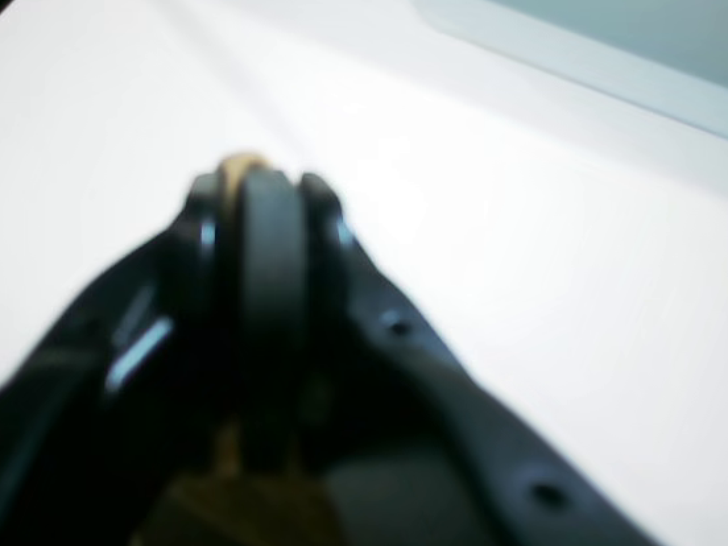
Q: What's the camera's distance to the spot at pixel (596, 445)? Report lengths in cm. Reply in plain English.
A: In this image, the depth of the spot at pixel (596, 445) is roughly 39.0 cm.
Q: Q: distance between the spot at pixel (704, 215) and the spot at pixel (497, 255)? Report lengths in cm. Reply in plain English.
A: Straight-line distance, the spot at pixel (704, 215) to the spot at pixel (497, 255): 16.0 cm.
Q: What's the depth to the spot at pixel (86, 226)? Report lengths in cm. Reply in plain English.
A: Measured from the camera, the spot at pixel (86, 226) is 38.2 cm away.
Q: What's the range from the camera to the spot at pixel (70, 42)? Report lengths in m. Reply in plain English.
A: The distance between the lens and the spot at pixel (70, 42) is 0.461 m.
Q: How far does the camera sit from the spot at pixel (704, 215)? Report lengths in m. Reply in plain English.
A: The depth of the spot at pixel (704, 215) is 0.515 m.
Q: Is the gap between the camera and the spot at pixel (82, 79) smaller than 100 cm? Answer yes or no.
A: yes
